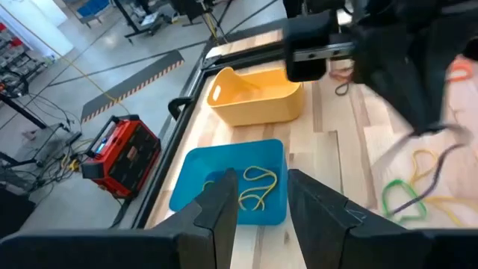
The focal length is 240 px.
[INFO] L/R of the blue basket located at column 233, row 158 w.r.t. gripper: left
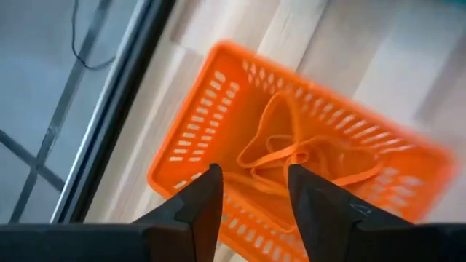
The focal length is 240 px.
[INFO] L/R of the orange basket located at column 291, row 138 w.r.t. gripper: right
